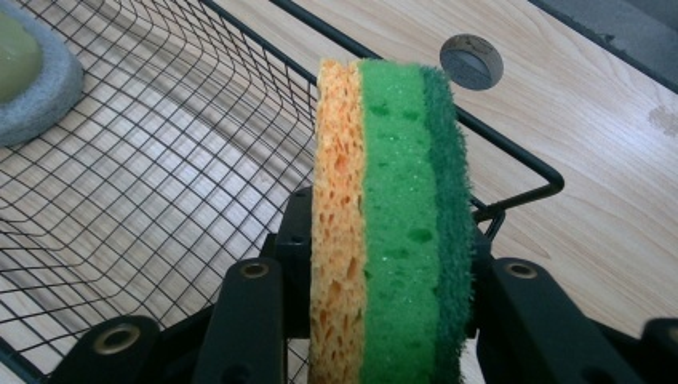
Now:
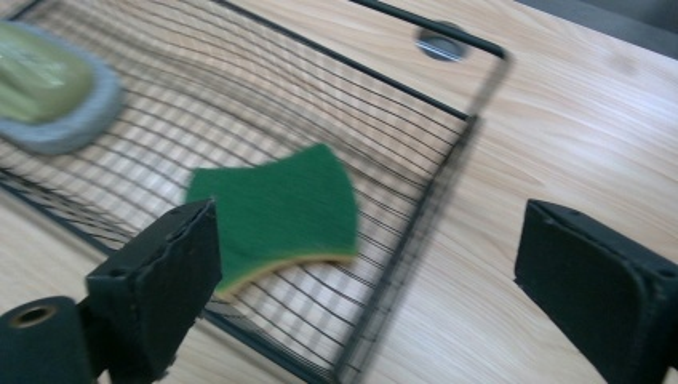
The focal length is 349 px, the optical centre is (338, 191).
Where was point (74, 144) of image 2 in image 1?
[15, 140]
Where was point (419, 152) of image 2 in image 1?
hidden
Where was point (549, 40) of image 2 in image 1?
[590, 79]
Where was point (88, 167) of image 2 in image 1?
[32, 168]
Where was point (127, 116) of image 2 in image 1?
[84, 106]
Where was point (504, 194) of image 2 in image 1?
hidden
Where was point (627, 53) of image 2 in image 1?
[674, 108]
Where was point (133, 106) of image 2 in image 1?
[93, 95]
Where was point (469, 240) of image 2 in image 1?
hidden
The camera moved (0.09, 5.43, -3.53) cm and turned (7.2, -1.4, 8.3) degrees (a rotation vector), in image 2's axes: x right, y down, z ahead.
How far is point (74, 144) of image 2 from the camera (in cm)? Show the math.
Same point in image 1: (15, 140)
Lens distortion: small
Without the rotation = (15, 140) rotated by (-7.2, 1.4, -8.3) degrees = (30, 230)
Shift in y = 230 - 144 = 86 px
Pixels from centre = 230 - 191 = 39 px
Depth = (focal length * move down - pixels from centre * move ahead) / shift = (349 * 5.43 - 39 * (-3.53)) / 86 = (1895.07 - (-137.67)) / 86 = 2032.74 / 86 = 23.6 cm
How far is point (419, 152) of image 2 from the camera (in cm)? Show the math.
Same point in image 1: hidden, so can't triangulate
Depth by eye ~ 25.5 cm
